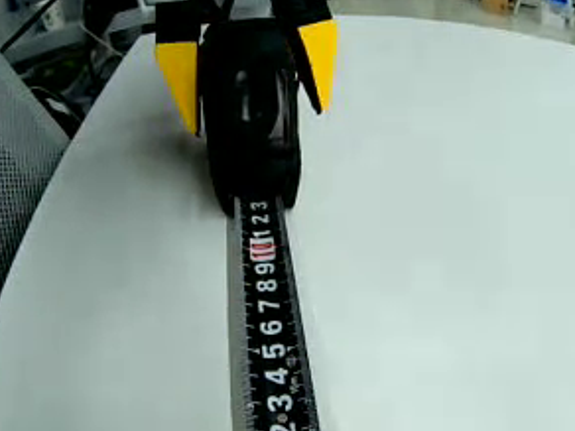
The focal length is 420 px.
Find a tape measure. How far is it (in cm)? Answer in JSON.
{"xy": [278, 404], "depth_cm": 13.1}
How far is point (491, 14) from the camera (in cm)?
310.3
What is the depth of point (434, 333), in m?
0.161
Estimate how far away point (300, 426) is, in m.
0.125
